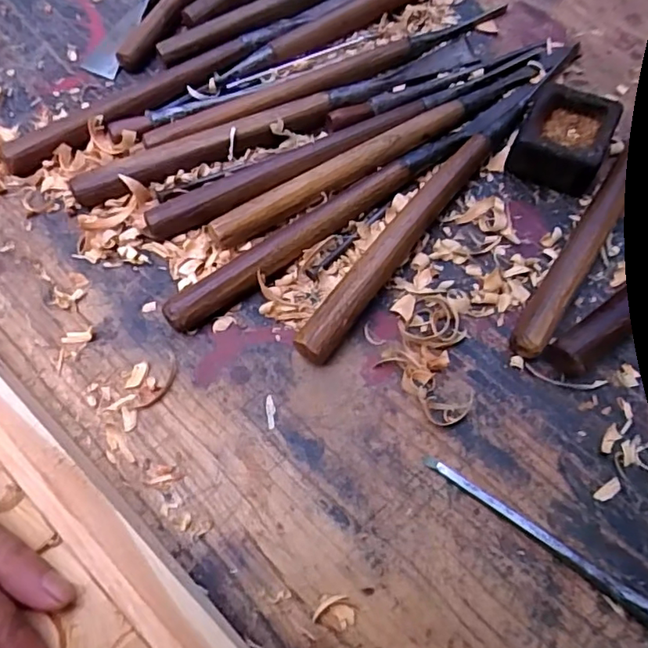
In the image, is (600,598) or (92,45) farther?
(92,45)

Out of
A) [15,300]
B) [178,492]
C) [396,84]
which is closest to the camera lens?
[178,492]

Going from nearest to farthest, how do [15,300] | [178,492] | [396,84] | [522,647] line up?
1. [522,647]
2. [178,492]
3. [15,300]
4. [396,84]

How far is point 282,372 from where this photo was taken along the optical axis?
0.28 m

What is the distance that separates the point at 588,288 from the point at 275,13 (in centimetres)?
25.8

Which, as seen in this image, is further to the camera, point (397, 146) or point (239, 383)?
point (397, 146)

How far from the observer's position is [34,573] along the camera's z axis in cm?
20.6

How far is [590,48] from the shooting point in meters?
0.35

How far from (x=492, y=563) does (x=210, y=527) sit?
4.78 inches

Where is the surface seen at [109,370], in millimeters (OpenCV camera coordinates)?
(-106, 23, 278)

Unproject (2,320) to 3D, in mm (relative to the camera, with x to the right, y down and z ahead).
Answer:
(-166, -2, 291)

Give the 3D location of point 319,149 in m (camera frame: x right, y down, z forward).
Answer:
(-0.002, -0.097, 0.313)

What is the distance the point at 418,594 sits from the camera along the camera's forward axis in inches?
9.18

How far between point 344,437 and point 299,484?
0.097 ft

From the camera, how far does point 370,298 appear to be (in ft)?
0.90

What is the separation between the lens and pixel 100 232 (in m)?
0.30

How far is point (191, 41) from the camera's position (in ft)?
1.16

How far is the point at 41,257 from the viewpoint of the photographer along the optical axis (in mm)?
306

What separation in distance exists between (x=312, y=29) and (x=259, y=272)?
0.597 ft

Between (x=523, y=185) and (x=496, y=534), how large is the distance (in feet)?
0.62

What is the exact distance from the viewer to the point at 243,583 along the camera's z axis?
237 mm

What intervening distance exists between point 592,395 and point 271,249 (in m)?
0.17

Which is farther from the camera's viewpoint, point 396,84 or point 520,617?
point 396,84
